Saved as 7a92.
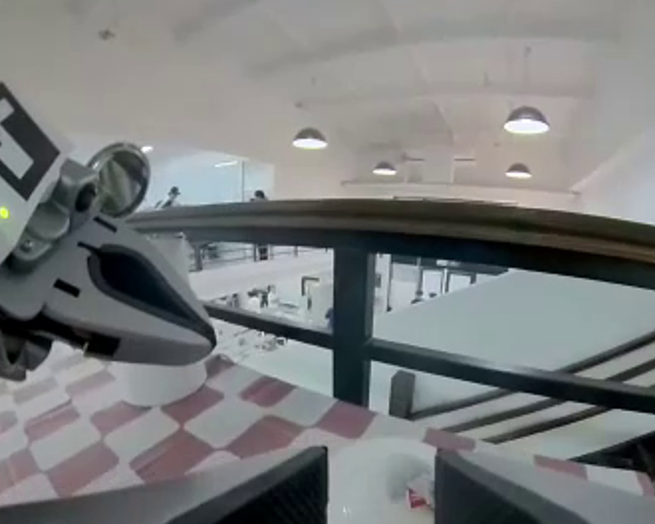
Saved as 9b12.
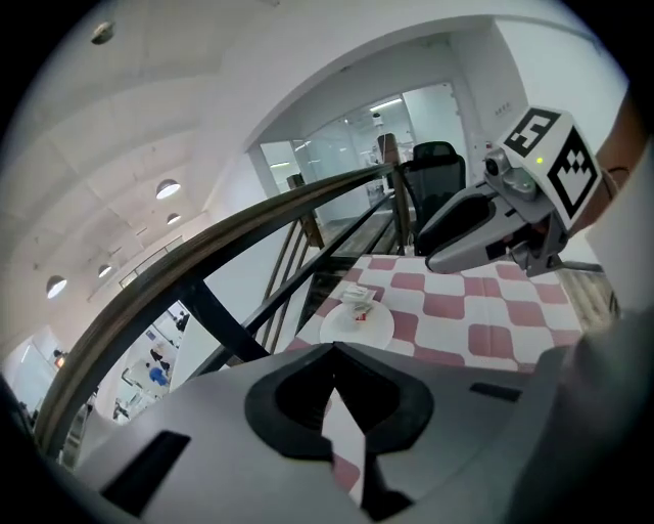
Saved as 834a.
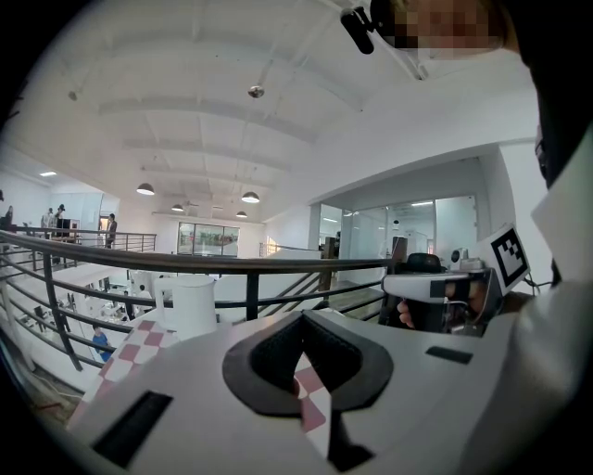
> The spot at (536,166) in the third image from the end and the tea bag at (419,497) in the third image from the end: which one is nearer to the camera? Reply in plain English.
Going with the tea bag at (419,497) in the third image from the end.
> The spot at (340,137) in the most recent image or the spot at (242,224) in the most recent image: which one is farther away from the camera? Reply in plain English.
The farther one is the spot at (242,224) in the most recent image.
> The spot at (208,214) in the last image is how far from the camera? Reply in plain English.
Estimated at 5.269 m.
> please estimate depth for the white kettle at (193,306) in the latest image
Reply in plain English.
It's roughly 0.340 m from the lens.
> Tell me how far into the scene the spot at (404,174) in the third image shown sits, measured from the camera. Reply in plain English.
Close to 1.584 m.
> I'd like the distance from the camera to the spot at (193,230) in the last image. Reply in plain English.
The camera is 5.040 m from the spot at (193,230) in the last image.
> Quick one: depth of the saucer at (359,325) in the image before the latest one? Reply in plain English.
It's 0.299 m away.
